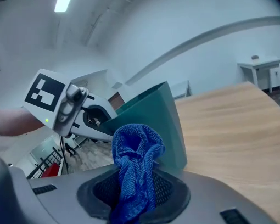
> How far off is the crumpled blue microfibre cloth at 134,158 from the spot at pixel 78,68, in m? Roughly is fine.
2.66 m
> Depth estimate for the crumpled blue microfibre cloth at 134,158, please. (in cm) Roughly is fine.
8 cm
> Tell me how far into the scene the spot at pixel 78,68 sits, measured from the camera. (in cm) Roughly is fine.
179 cm
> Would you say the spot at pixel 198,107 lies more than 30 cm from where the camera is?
yes
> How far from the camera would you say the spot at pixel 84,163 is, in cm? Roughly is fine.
227 cm
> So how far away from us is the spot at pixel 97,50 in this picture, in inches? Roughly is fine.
91 in
